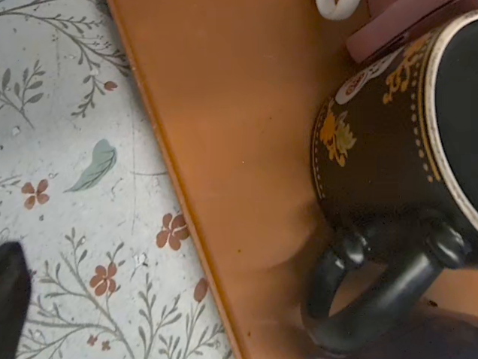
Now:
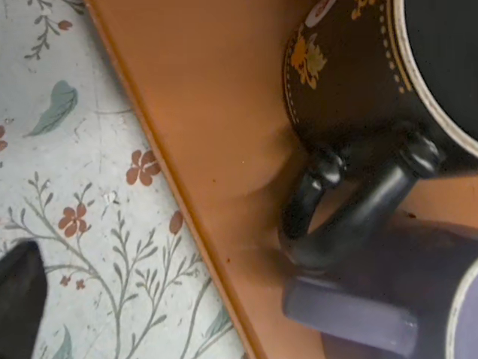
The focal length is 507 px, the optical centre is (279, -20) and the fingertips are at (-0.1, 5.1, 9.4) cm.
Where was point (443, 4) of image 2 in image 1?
[473, 95]
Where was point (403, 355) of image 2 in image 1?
out of view
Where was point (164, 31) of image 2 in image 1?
[201, 97]
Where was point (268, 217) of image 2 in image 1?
[290, 293]
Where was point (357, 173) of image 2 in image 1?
[380, 255]
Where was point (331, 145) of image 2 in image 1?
[356, 224]
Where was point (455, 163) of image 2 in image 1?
out of view
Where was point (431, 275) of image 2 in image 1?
out of view
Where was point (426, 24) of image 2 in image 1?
[455, 115]
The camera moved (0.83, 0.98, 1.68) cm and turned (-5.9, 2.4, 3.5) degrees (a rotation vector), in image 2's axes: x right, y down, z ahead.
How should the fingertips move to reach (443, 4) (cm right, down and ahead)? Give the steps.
In image 1: (473, 95)
Lens distortion: small, but non-square pixels can throw off triangulation
Estimated depth ≈ 20.7 cm
Right of the camera = (x - centre x) · depth / focal length = (443 - 279) · 20.7 / 507 = 6.7 cm
Down from the camera = (y - centre y) · depth / focal length = (4 - (-20)) · 20.7 / 507 = 1.0 cm
From the fingertips = (right, down, depth) - fingertips = (6.7, 1.0, 20.7) - (-0.1, 5.1, 9.4) = (6.8, -4.1, 11.3) cm
Between the fingers? no
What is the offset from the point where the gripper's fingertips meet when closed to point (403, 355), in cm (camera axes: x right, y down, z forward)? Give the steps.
In image 1: out of view, so can't triangulate
Estimated depth ≈ 19.5 cm
Right of the camera ≈ 4.8 cm
Down from the camera ≈ 13.5 cm
From the fingertips = (right, down, depth) - fingertips = (4.8, 13.5, 19.5) - (-0.1, 5.1, 9.4) = (4.9, 8.4, 10.1) cm
Between the fingers? no
